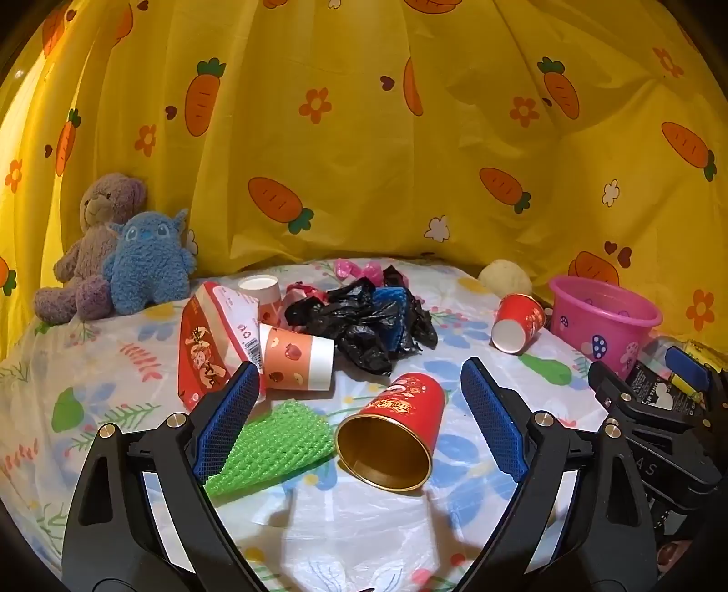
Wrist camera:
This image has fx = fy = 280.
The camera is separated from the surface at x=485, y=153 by 58.3 centimetres.
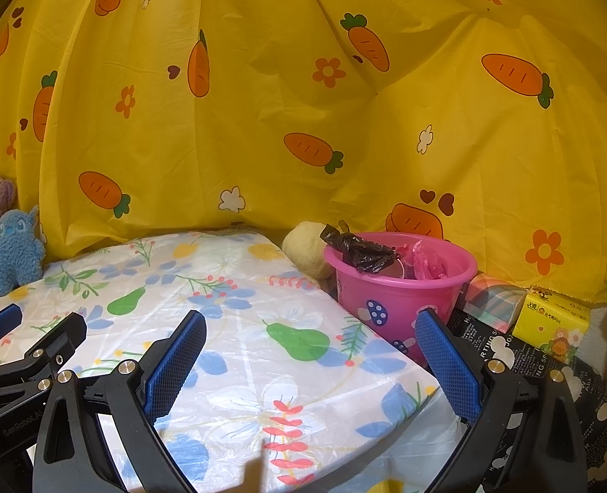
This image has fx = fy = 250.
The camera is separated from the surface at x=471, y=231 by 45.7 centimetres.
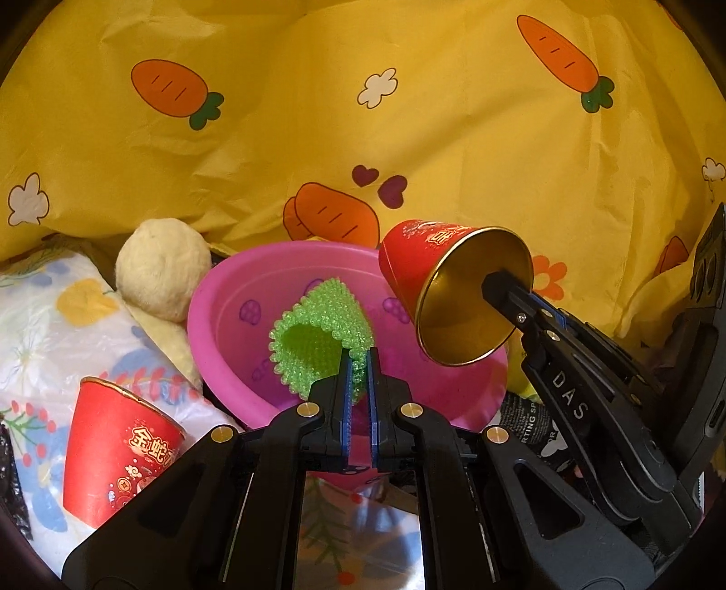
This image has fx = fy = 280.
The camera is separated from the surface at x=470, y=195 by 33.7 centimetres.
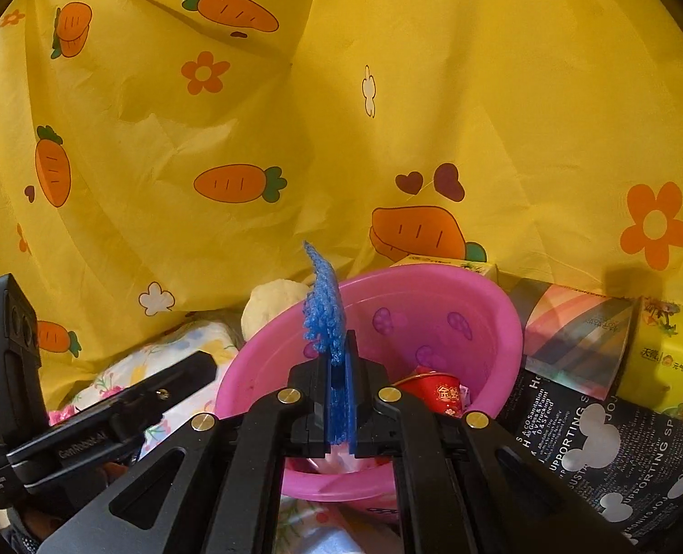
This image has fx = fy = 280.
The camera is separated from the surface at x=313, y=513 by 15.2 centimetres.
